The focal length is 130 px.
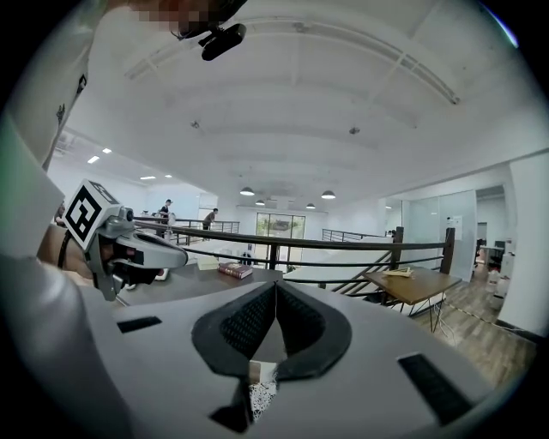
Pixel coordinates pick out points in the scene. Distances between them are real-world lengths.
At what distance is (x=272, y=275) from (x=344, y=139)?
4003 mm

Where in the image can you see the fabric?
(260, 395)

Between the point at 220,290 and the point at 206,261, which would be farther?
the point at 206,261

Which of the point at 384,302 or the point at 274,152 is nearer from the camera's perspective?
the point at 384,302

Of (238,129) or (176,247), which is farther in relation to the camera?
(238,129)

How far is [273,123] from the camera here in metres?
2.918

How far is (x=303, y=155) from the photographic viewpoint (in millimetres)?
4297

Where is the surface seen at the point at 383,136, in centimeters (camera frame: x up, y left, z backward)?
(219.6, -293.8, -255.2)

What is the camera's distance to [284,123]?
287.1 centimetres

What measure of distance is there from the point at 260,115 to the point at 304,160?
8.139 ft

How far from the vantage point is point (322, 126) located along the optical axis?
9.219ft

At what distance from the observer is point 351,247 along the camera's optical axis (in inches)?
46.68

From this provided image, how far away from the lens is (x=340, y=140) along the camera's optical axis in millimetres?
3190

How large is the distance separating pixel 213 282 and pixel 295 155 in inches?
180.63

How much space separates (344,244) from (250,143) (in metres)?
3.975

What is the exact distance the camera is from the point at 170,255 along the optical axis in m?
0.153

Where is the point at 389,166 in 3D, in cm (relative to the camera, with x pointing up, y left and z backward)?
(144.2, -323.8, -281.9)

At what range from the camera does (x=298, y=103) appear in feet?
7.237
